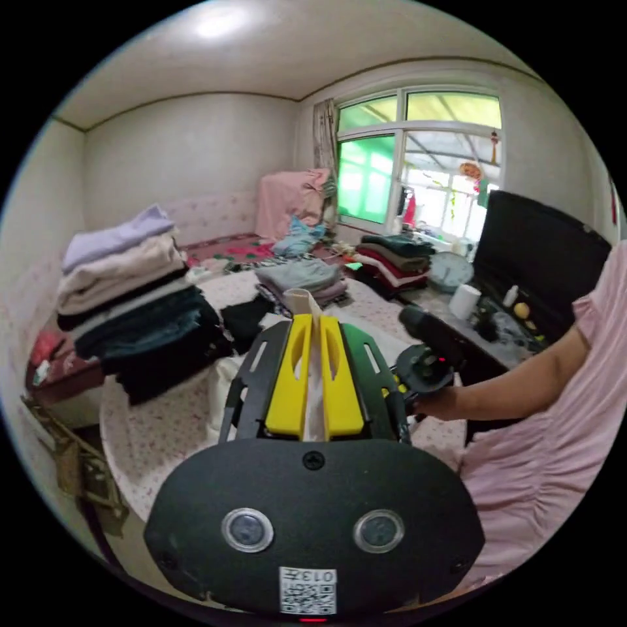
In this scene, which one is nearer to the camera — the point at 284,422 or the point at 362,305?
the point at 284,422

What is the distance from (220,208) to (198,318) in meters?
2.328

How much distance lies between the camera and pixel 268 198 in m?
1.954

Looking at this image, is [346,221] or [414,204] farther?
[414,204]

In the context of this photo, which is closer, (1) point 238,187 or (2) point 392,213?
(2) point 392,213

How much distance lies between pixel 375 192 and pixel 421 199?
221.2 cm

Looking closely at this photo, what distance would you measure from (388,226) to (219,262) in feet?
5.310

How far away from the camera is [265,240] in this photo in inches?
81.60

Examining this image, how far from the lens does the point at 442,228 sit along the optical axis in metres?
2.803

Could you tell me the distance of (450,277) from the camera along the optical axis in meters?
0.986

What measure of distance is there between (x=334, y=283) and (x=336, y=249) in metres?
0.971

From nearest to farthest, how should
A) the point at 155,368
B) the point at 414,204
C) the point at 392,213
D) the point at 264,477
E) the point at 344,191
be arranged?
the point at 264,477 → the point at 155,368 → the point at 392,213 → the point at 344,191 → the point at 414,204

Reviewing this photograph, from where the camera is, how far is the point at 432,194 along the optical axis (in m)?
2.683

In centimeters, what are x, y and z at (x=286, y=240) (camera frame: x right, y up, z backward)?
(-27.5, 75.0, -166.4)

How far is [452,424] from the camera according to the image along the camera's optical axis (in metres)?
0.395

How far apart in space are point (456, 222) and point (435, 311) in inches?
129.26

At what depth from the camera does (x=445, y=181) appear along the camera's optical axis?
2352 millimetres

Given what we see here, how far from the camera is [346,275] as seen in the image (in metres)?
1.140

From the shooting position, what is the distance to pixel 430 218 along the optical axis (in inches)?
113.99

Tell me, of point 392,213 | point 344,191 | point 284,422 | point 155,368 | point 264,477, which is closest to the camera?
point 264,477

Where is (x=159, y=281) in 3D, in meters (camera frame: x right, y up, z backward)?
(-0.371, 0.089, -0.338)

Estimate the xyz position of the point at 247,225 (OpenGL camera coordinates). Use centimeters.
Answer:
(-95.9, 133.6, -232.8)

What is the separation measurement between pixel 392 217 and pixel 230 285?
1537 millimetres
